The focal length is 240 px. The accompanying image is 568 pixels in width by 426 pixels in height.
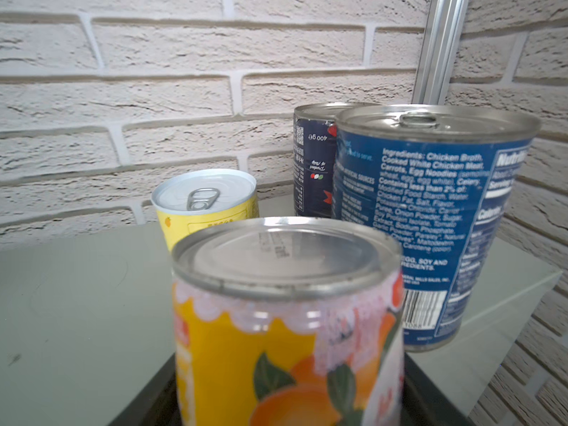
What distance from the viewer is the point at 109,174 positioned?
294 millimetres

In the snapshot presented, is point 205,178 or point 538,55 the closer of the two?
point 205,178

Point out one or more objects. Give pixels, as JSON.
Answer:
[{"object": "orange-labelled can", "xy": [285, 332]}]

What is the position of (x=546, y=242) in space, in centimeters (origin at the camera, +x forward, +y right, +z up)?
(25.8, 28.9, -3.1)

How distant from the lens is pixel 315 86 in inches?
12.51

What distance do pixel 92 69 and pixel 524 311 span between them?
1.457 feet

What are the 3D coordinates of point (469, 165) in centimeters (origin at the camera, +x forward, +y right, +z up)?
(8.4, 6.7, 1.6)

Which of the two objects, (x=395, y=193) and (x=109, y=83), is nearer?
(x=395, y=193)

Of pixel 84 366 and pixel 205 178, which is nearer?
pixel 84 366

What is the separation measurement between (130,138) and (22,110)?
0.095m

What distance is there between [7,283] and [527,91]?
51.4 cm

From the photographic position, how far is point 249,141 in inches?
12.80

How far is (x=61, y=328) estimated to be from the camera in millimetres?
154

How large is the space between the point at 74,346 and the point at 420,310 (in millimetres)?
194

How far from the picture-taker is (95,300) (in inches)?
6.80

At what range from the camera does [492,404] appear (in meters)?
0.345

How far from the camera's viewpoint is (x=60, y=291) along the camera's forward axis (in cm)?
18.0

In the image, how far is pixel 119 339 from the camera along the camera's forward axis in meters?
0.147
